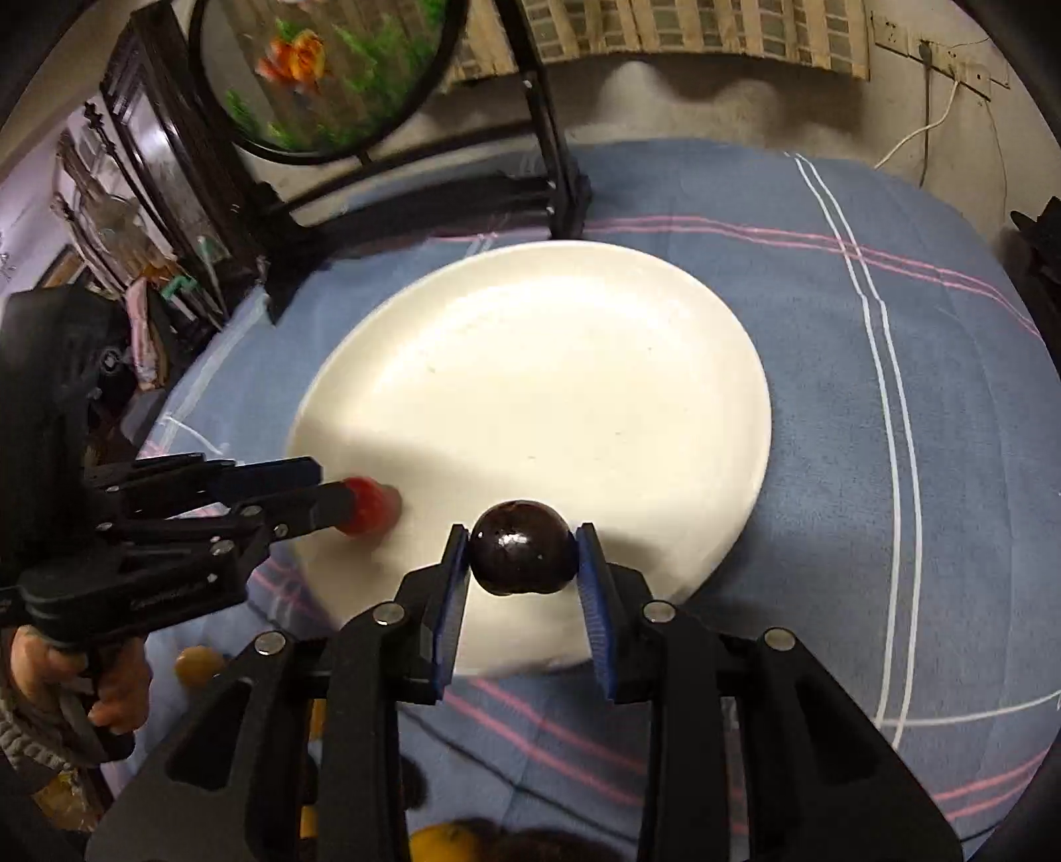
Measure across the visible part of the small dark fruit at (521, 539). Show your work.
Real size ≈ 2.6 cm
Endpoints: (520, 500), (524, 592)
Apparent size = √((524 − 520)² + (592 − 500)²) = 92 px
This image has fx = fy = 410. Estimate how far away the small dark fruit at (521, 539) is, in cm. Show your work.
Distance from the camera = focal length × real size / apparent size = 410 × 2.6 / 92 = 11.6 cm
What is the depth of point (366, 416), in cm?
24.5
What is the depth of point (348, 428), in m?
0.239
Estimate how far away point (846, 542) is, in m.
0.129
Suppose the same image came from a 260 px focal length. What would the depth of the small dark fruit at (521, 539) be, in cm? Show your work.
Distance from the camera = focal length × real size / apparent size = 260 × 2.6 / 92 = 7.3 cm
